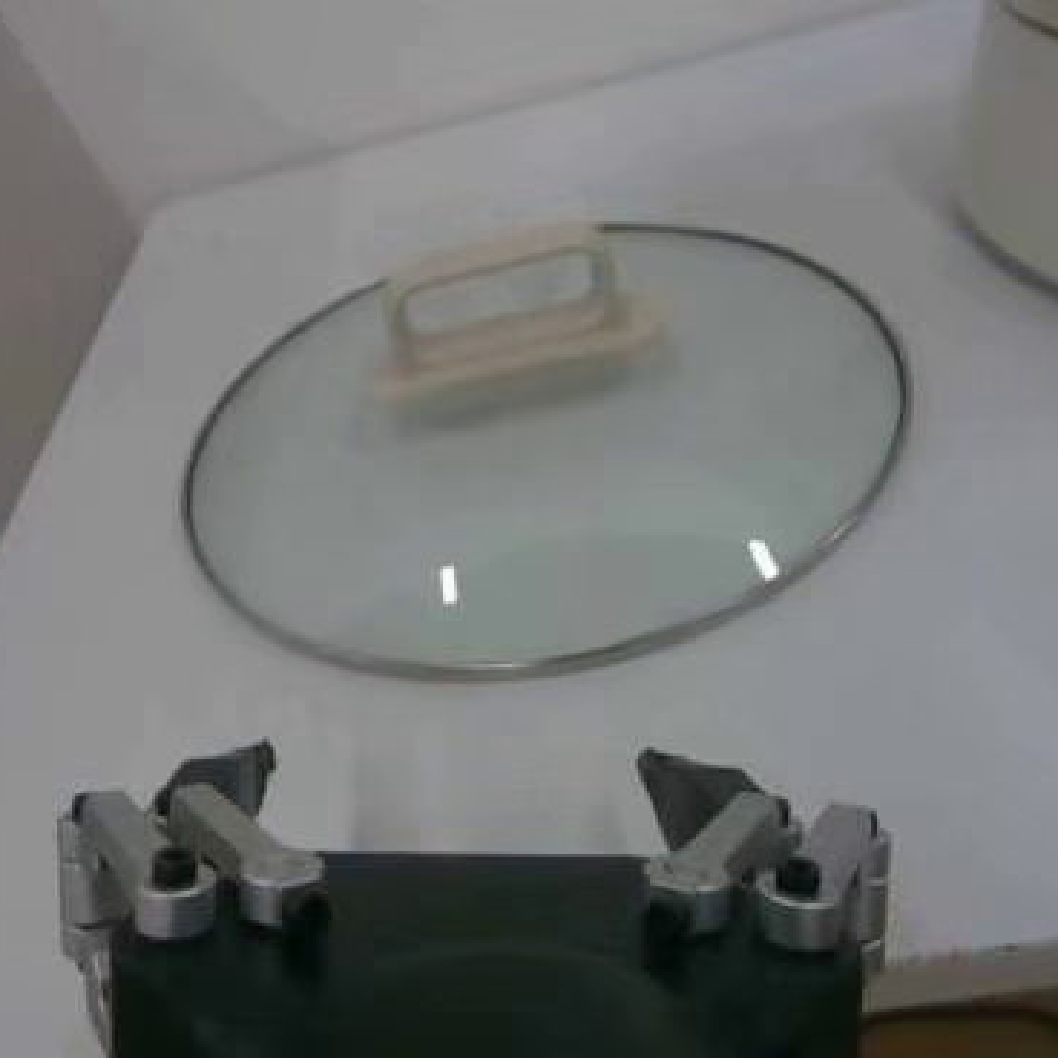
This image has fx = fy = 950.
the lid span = 27.3 centimetres.
